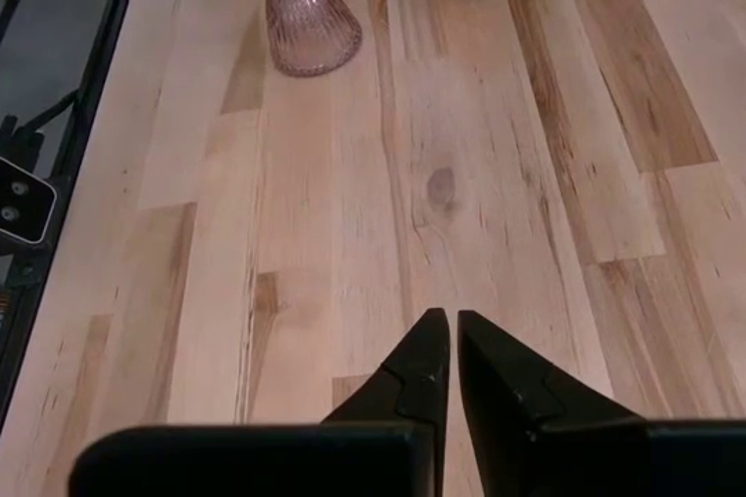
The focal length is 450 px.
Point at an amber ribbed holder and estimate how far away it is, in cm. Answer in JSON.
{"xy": [314, 28], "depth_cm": 29.8}
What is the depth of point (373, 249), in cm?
25.5
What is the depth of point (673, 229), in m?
0.235
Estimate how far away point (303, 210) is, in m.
0.273
